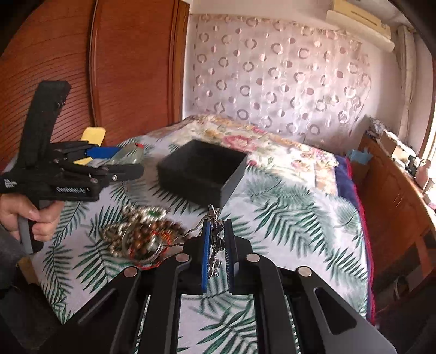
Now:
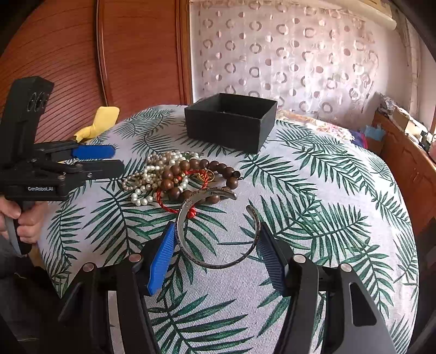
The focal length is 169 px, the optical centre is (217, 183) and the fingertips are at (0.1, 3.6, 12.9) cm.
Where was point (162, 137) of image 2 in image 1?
[138, 182]
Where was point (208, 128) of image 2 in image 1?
[176, 185]
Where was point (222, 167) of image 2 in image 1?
[182, 232]
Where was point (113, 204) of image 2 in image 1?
[96, 252]
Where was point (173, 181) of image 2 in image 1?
[142, 241]
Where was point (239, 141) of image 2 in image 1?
[202, 201]
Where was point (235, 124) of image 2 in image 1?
[199, 188]
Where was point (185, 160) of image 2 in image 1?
[152, 221]
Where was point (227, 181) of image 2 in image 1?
[184, 244]
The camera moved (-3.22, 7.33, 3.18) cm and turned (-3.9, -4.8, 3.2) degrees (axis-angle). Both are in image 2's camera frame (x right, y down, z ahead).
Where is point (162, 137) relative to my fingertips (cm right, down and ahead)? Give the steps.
In image 1: (138, 182)
Lens distortion: too large to triangulate
Estimated depth ~ 30.0 cm
Right of the camera ~ -10.5 cm
Down from the camera ~ -8.9 cm
From the fingertips = (right, down, depth) - fingertips = (-10.5, -8.9, 30.0) - (0.1, 3.6, 12.9) = (-10.6, -12.5, 17.1) cm
Is that point where the fingertips would close? no
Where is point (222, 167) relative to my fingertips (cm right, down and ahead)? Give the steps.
In image 1: (182, 232)
Lens distortion: small
With the camera's turn undone = (182, 232) rotated by (3.9, 4.8, -3.2) degrees = (199, 221)
Parallax in y = 221 - 167 = 54 px
Pixels from centre = 221 - 183 = 38 px
Depth = (focal length * move down - pixels from centre * move ahead) / parallax = (169 * 7.33 - 38 * 3.18) / 54 = (1238.77 - 120.84) / 54 = 1117.93 / 54 = 20.7 cm
Right of the camera = (x - centre x) * depth / focal length = (222 - 217) * 20.7 / 169 = 0.6 cm
Down from the camera = (y - centre y) * depth / focal length = (167 - 183) * 20.7 / 169 = -2.0 cm
From the fingertips = (right, down, depth) - fingertips = (0.6, -2.0, 20.7) - (0.1, 3.6, 12.9) = (0.5, -5.6, 7.8) cm
Is that point where the fingertips would close? no
